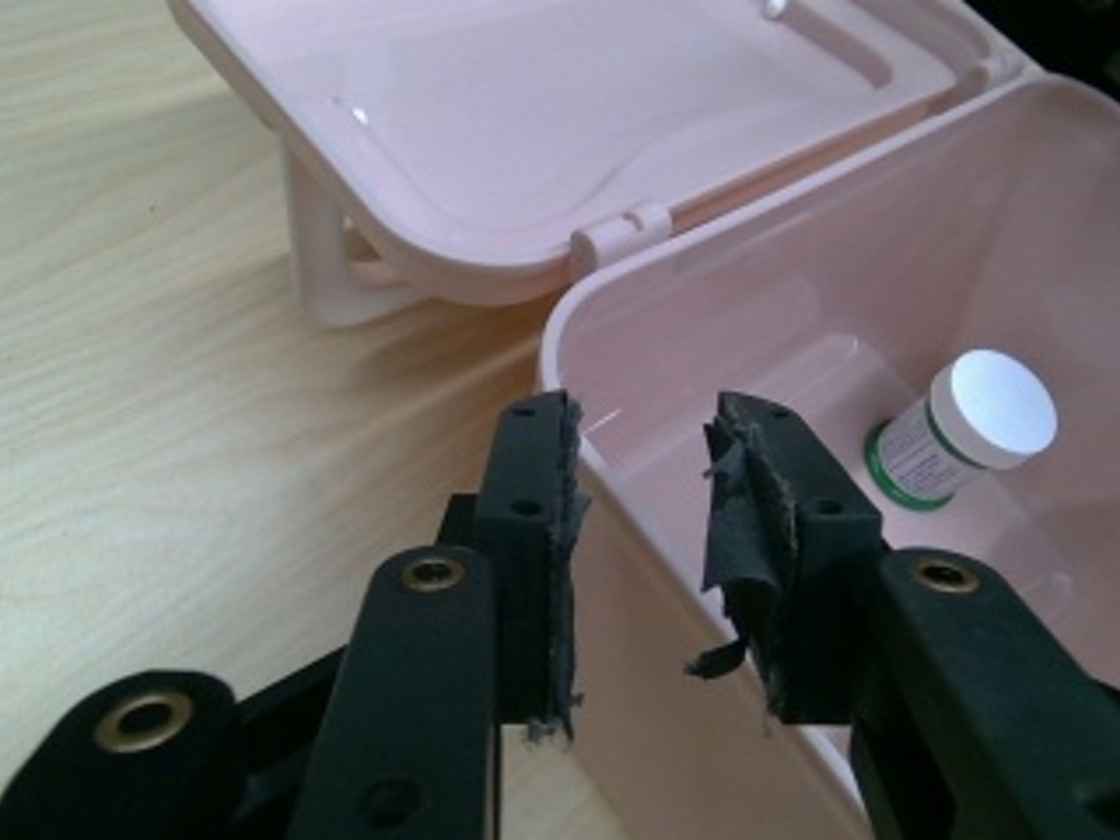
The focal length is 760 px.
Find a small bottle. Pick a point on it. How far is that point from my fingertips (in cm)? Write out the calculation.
Where the fingertips would meet: pixel (645, 470), depth ≈ 11.4 cm
Small bottle: pixel (974, 428), depth ≈ 24.8 cm
Ahead = object depth - fingertip depth = 24.8 - 11.4 = 13.4 cm
Right of the fingertips ≈ 12.0 cm
Down from the fingertips ≈ -0.5 cm
Distance = sqrt(ahead^2 + right^2 + down^2) = sqrt(13.4^2 + 12.0^2 + (-0.5)^2) = 18.0 cm
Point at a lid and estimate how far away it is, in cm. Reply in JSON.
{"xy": [491, 120], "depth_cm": 20.6}
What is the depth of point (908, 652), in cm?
6.5
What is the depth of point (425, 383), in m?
0.268
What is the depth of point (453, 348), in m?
0.278
